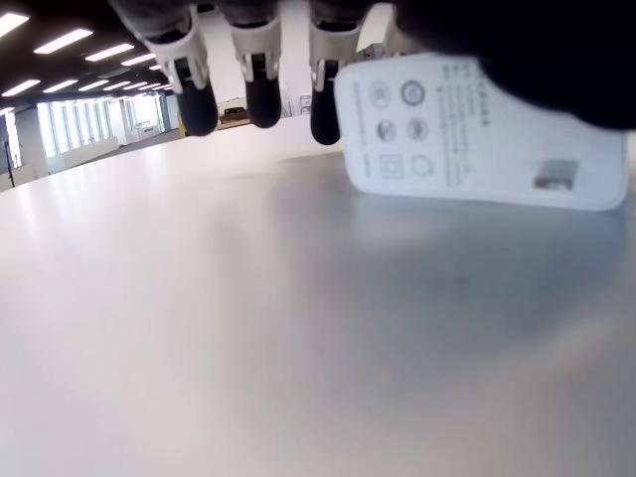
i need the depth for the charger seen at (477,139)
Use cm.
7.0 cm
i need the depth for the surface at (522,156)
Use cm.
6.6 cm
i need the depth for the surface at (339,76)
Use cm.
8.3 cm
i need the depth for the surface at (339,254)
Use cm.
6.1 cm
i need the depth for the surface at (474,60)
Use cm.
6.2 cm
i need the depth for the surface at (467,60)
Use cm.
6.4 cm
